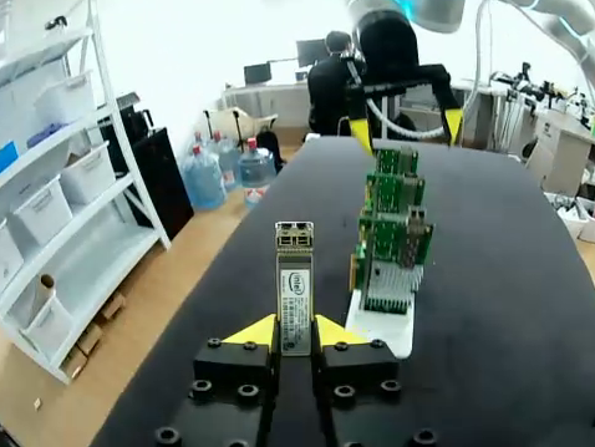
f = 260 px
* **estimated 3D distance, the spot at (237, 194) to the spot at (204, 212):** 31 cm
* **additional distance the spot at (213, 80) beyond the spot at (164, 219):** 81 cm
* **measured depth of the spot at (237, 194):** 209 cm
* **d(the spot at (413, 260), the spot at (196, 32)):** 289 cm
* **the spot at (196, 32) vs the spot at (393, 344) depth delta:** 174 cm
